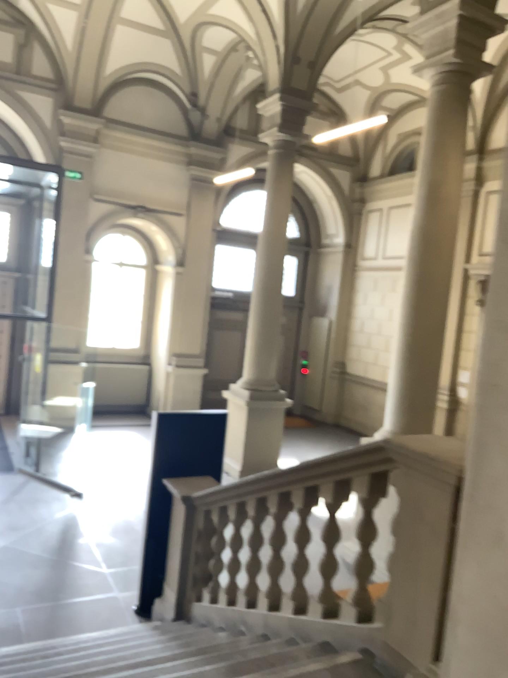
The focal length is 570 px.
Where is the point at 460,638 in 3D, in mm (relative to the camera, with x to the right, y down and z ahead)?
(669, 988, 1843)

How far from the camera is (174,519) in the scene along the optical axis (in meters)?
4.78

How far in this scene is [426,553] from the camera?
2.33 m

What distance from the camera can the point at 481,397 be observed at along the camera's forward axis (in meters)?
1.79

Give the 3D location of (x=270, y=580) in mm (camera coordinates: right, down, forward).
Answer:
(107, 1577, 3631)

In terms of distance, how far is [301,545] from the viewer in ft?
11.1

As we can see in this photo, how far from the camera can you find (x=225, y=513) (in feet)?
13.6

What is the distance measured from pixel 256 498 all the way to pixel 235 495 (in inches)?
11.2

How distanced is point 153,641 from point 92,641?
0.44 m

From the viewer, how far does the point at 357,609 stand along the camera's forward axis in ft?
9.36

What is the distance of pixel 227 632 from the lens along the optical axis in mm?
3451

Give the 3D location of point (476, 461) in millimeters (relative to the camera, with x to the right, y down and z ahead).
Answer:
(712, 412, 1823)

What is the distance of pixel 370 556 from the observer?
2766mm

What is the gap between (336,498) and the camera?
10.3 feet
